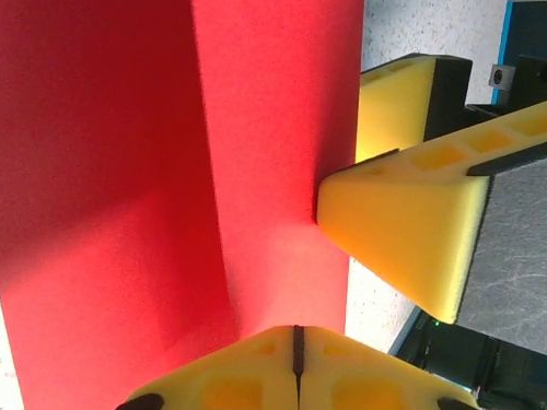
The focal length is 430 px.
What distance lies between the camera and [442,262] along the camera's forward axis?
8.9 cm

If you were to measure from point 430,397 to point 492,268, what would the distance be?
0.04 meters

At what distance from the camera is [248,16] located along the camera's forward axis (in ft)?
0.24

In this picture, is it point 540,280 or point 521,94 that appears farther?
point 521,94

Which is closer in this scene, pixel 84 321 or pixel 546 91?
pixel 84 321

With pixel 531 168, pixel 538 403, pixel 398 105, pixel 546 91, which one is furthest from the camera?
pixel 538 403

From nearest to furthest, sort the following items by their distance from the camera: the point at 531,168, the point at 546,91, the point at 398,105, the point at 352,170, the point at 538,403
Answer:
the point at 531,168 < the point at 352,170 < the point at 546,91 < the point at 398,105 < the point at 538,403

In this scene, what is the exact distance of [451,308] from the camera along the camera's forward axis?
0.304 ft

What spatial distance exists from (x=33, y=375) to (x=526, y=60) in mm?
171

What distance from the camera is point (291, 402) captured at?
6.2 cm

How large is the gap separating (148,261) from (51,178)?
25 mm

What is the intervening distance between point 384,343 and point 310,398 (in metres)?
0.33

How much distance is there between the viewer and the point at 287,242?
104mm

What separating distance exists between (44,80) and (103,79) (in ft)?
0.04

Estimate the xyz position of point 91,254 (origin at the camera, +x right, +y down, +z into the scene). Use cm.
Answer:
(-3.7, 1.0, 9.0)

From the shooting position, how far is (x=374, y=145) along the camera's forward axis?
17.0cm

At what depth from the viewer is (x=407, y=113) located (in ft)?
0.55

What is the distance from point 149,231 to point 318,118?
45 mm

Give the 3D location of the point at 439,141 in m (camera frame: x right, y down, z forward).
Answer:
(0.040, -0.015, 0.100)

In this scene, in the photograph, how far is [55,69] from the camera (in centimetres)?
7.6

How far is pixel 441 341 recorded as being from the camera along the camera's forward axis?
1.420 ft

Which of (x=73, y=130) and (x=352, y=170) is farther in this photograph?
(x=352, y=170)

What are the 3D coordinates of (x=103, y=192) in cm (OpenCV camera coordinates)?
(-3.3, -0.2, 8.4)
